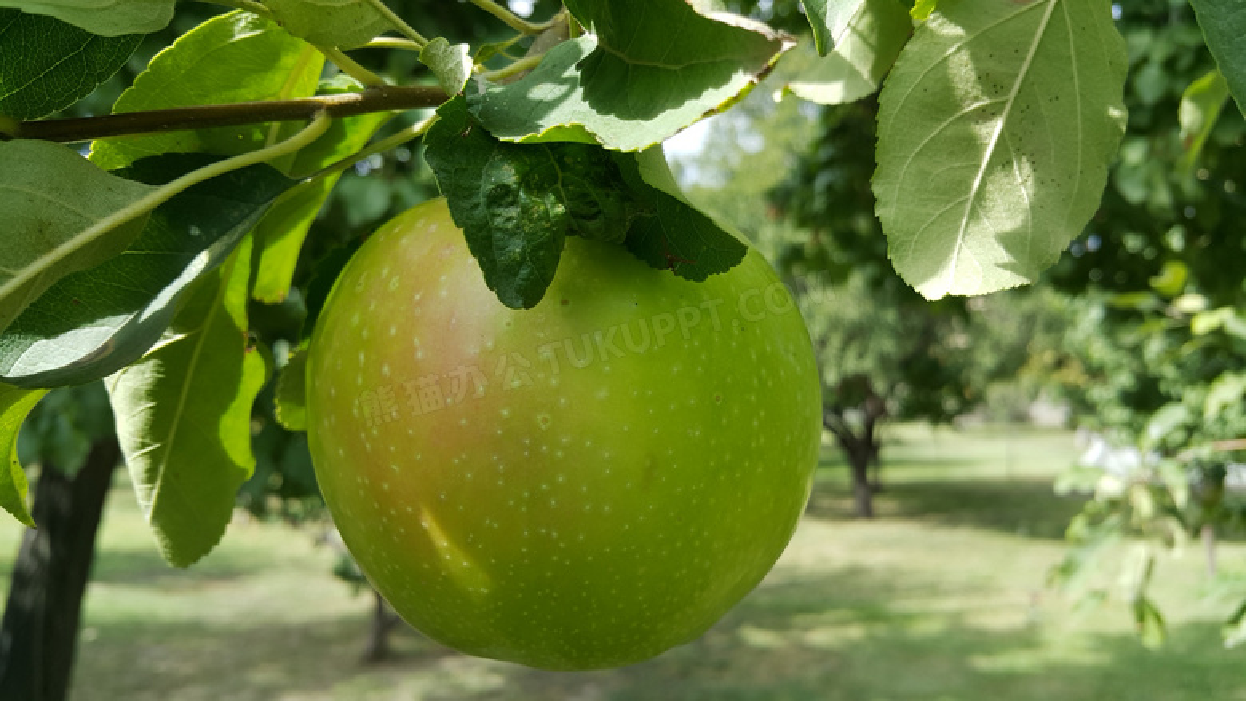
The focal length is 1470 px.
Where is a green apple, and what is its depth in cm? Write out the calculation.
Location: (561, 444)
Endpoints: (307, 401), (805, 483)
Apparent size = sqrt((805 - 307)**2 + (483 - 401)**2) = 505 px
Real size ~ 7.5 cm
Distance = focal length * real size / apparent size = 1470 * 7.5 / 505 = 21.8 cm
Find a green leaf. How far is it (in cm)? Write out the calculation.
Location: (192, 414)
Endpoints: (170, 561), (246, 238)
Apparent size = sqrt((246 - 170)**2 + (561 - 238)**2) = 332 px
Real size ~ 5.7 cm
Distance = focal length * real size / apparent size = 1470 * 5.7 / 332 = 25.2 cm
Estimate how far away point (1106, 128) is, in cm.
21.0
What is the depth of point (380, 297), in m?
0.225
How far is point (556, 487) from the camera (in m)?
0.211
